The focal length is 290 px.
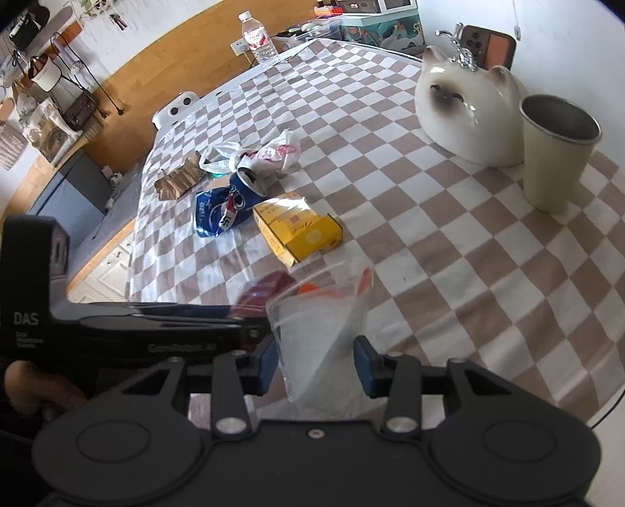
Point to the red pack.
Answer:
[266,291]

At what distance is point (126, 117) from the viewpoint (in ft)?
3.799

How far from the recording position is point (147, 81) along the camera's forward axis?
42.45 inches

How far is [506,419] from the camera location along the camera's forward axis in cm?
5.1

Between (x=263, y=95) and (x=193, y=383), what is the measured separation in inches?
27.51

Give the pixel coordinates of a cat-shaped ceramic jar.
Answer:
[467,113]

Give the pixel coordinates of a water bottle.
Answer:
(260, 39)

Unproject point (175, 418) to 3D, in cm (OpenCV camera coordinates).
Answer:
(-3.3, 3.4, 5.4)

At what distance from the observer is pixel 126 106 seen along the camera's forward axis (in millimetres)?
1116

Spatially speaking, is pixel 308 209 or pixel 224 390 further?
pixel 308 209

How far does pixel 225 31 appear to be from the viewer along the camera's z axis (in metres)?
1.067

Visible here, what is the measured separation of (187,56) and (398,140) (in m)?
1.431

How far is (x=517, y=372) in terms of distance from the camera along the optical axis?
0.173 meters

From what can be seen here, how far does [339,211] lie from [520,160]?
22.5cm

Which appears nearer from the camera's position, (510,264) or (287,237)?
(510,264)

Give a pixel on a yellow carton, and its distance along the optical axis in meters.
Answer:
(299, 230), 0.285 meters

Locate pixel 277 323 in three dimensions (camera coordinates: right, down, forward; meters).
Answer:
(-0.020, 0.025, 0.135)

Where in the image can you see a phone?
(488,45)

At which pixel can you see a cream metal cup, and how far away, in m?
[555,148], 0.159 m

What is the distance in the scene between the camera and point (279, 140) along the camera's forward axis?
1.113ft

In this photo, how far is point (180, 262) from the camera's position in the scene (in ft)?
1.234

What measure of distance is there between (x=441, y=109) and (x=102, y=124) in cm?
168.1

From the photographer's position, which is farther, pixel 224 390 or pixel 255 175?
pixel 255 175
